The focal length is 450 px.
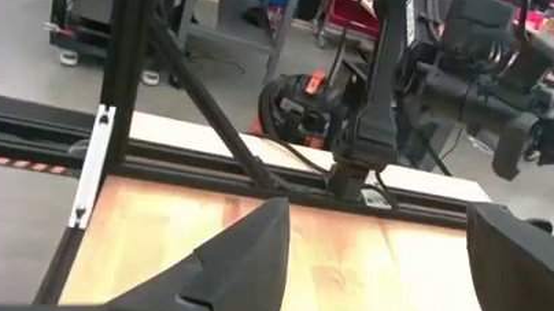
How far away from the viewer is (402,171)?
2.944 ft

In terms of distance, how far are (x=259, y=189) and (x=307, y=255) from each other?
0.429 ft

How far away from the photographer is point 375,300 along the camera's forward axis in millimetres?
586

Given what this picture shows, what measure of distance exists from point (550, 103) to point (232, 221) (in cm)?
43.4

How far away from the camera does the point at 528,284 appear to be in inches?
2.82

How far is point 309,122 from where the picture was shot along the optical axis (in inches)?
74.18

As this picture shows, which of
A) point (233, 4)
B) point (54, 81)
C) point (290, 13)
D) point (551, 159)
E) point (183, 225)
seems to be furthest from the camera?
point (233, 4)

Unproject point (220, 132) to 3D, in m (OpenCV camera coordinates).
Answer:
(-0.077, -0.033, 0.631)

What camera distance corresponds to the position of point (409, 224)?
2.496 feet

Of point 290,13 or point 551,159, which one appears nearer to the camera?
point 551,159

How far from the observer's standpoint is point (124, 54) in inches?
21.82

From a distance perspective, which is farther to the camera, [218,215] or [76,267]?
[218,215]

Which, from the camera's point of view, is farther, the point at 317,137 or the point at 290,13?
the point at 290,13

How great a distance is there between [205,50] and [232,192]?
2.89m

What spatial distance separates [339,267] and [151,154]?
325 mm

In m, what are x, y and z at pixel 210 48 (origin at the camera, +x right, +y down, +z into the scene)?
(-0.497, -0.820, 3.451)

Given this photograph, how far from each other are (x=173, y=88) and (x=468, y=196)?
222.5cm

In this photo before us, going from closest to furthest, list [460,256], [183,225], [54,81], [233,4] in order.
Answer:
[183,225] < [460,256] < [54,81] < [233,4]

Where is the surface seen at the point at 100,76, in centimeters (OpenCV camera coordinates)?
(-99.1, -45.7, 265.6)

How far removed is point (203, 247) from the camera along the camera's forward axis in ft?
0.25

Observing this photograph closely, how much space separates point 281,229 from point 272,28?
321.5 centimetres

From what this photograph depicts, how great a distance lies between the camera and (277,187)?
0.70m

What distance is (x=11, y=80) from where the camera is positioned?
7.787ft
